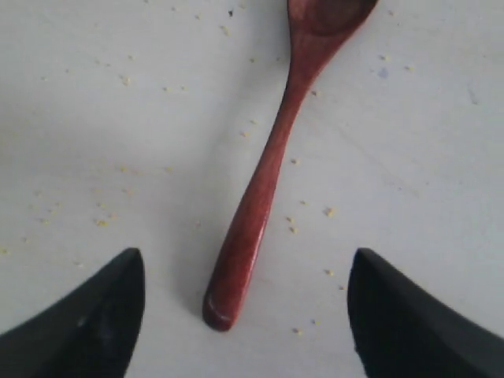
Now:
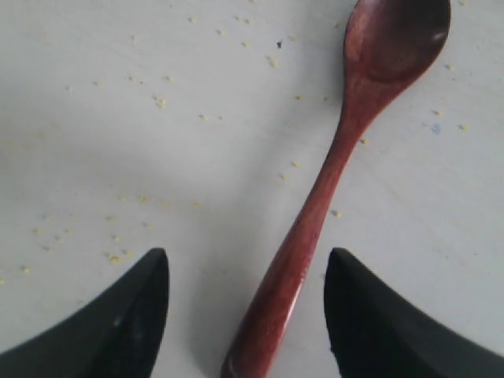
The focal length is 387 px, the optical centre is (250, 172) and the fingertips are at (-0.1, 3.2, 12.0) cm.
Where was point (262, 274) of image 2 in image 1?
[229, 221]
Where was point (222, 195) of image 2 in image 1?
[190, 159]
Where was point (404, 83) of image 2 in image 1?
[346, 34]
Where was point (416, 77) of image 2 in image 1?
[357, 27]
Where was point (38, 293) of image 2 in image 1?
[39, 259]
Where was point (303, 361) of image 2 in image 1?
[272, 292]
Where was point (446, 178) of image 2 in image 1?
[394, 117]
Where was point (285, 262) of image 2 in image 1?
[247, 210]
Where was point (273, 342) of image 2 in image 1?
[243, 277]
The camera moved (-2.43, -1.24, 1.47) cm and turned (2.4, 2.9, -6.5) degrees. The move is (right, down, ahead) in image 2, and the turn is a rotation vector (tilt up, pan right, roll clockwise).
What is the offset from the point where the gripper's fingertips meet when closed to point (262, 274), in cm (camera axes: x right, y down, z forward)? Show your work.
In image 1: (229, 221)
Lens distortion: small
With the camera's turn undone = (229, 221) rotated by (-2.4, -2.9, 6.5) degrees = (203, 234)
Disparity in x = 203 - 262 = -59 px
Pixels from centre = 203 - 250 = -47 px
Depth = (focal length * move right - pixels from centre * move ahead) / disparity = (387 * (-2.43) - (-47) * 1.47) / (-59) = (-940.41 - (-69.09)) / (-59) = -871.32 / (-59) = 14.8 cm
Right of the camera = (x - centre x) * depth / focal length = (262 - 250) * 14.8 / 387 = 0.5 cm
Down from the camera = (y - centre y) * depth / focal length = (274 - 172) * 14.8 / 387 = 3.9 cm
Offset = (right, down, depth) - fingertips = (0.5, 3.9, 14.8) - (-0.1, 3.2, 12.0) = (0.6, 0.7, 2.8) cm
Between the fingers? no
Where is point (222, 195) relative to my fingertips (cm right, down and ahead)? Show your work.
In image 1: (190, 159)
Lens distortion: small
With the camera's turn undone = (190, 159) rotated by (-2.4, -2.9, 6.5) degrees = (171, 167)
Disparity in x = 171 - 222 = -51 px
Pixels from centre = 171 - 250 = -79 px
Depth = (focal length * move right - pixels from centre * move ahead) / disparity = (387 * (-2.43) - (-79) * 1.47) / (-51) = (-940.41 - (-116.13)) / (-51) = -824.28 / (-51) = 16.2 cm
Right of the camera = (x - centre x) * depth / focal length = (222 - 250) * 16.2 / 387 = -1.2 cm
Down from the camera = (y - centre y) * depth / focal length = (195 - 172) * 16.2 / 387 = 1.0 cm
Offset = (right, down, depth) - fingertips = (-1.2, 1.0, 16.2) - (-0.1, 3.2, 12.0) = (-1.1, -2.2, 4.2) cm
Between the fingers? no
